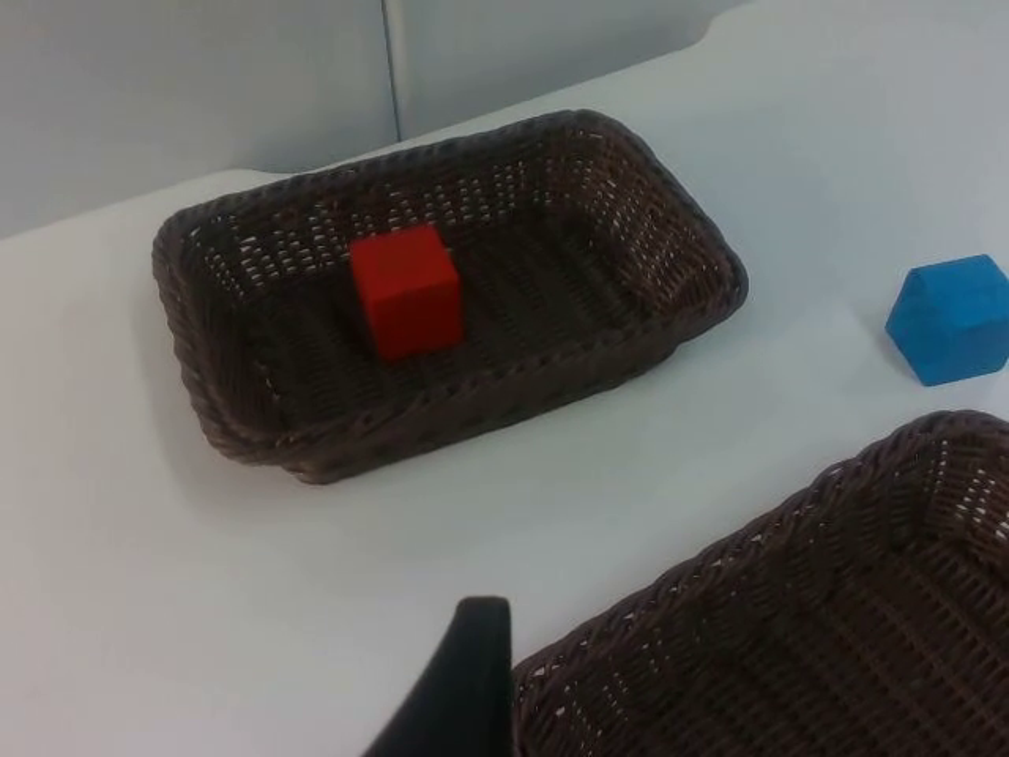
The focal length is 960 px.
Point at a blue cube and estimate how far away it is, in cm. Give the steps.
Position in the image: (949, 317)
Edge pixels: (939, 264), (961, 378)
Size in the image = sqrt((961 - 939)^2 + (378 - 264)^2) = 116 px
True size ≈ 6.7 cm
Distance = focal length * true size / size in the image = 960 * 6.7 / 116 = 55.4 cm
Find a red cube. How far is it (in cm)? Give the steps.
Position in the image: (407, 292)
Edge pixels: (395, 232), (425, 351)
Size in the image = sqrt((425 - 395)^2 + (351 - 232)^2) = 123 px
True size ≈ 6.8 cm
Distance = focal length * true size / size in the image = 960 * 6.8 / 123 = 53.1 cm
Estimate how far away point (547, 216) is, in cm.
62.2
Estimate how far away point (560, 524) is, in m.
0.498
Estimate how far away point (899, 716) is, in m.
0.427
